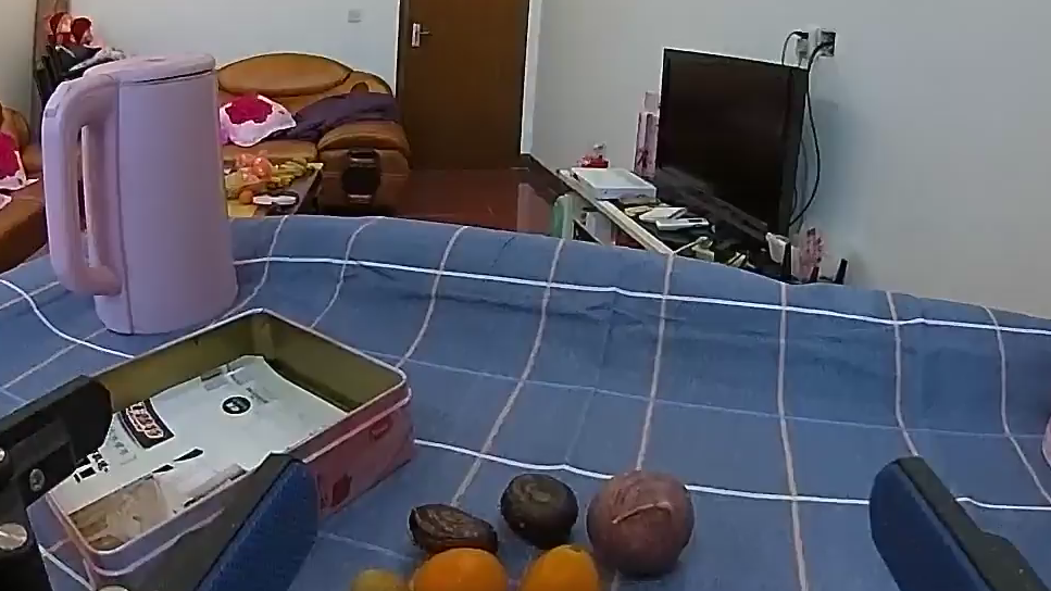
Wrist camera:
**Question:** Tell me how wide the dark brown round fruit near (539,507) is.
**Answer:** around 37mm

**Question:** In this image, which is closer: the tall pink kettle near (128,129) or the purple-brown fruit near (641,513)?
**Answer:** the purple-brown fruit

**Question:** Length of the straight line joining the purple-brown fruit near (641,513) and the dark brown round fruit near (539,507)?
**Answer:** around 55mm

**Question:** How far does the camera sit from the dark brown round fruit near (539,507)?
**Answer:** around 303mm

